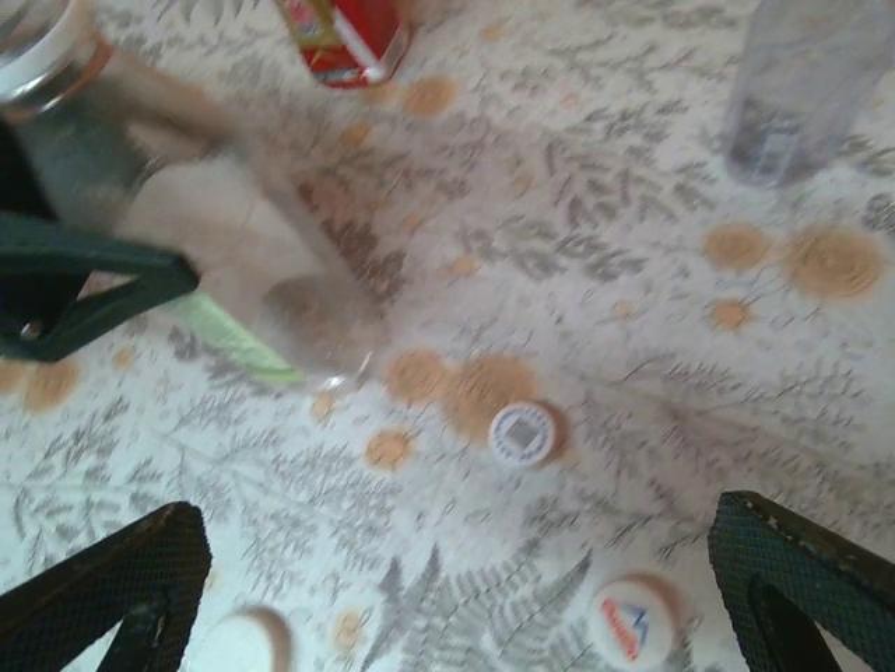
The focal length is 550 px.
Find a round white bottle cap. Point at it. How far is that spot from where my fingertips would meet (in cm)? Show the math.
Where the fingertips would meet: at (460, 523), depth ≈ 9.6 cm
Round white bottle cap: at (632, 619), depth ≈ 20.3 cm
Ahead = object depth - fingertip depth = 20.3 - 9.6 = 10.7 cm
Right of the fingertips ≈ 6.7 cm
Down from the fingertips ≈ 7.2 cm
Straight-line distance = sqrt(ahead^2 + right^2 + down^2) = sqrt(10.7^2 + 6.7^2 + 7.2^2) = 14.5 cm
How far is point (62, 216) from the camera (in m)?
0.180
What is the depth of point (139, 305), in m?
0.187
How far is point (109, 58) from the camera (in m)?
0.153
